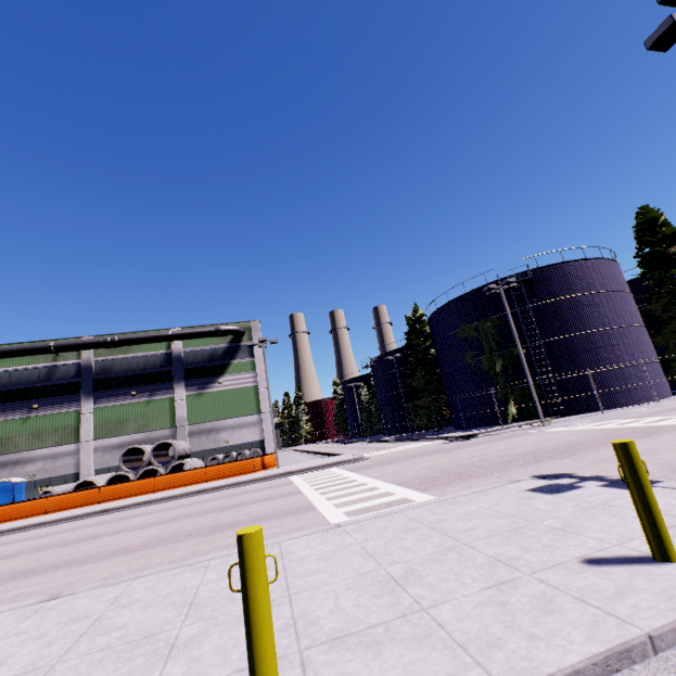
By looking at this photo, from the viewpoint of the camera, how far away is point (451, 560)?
4.45m

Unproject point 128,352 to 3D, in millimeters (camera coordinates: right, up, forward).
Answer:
(-20780, -1469, 34386)

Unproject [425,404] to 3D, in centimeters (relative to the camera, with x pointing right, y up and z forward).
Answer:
(1058, -806, 4179)

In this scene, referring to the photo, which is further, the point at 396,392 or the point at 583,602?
the point at 396,392

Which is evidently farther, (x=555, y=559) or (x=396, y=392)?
(x=396, y=392)

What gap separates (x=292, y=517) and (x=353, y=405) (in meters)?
63.6

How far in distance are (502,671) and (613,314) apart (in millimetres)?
33605

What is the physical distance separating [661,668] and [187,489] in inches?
928

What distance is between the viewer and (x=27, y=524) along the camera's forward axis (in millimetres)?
18154

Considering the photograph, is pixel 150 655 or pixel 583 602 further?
pixel 150 655

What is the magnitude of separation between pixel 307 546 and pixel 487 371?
92.0 ft

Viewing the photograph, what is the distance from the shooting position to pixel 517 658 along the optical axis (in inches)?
101

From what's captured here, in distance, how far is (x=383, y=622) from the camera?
3339mm

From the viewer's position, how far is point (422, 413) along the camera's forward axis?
4152 centimetres

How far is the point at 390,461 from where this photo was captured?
1928 centimetres

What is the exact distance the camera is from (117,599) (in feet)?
17.1

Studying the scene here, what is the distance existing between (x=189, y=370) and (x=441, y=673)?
36201 millimetres

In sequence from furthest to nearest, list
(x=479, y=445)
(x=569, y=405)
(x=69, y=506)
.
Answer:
1. (x=569, y=405)
2. (x=69, y=506)
3. (x=479, y=445)

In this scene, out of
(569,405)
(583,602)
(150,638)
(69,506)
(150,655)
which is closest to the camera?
(583,602)

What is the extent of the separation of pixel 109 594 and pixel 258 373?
102ft

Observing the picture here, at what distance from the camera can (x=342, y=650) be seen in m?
3.02

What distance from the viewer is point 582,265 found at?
2913 cm

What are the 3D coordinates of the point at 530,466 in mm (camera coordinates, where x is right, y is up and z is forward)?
(6103, -4093, 11011)
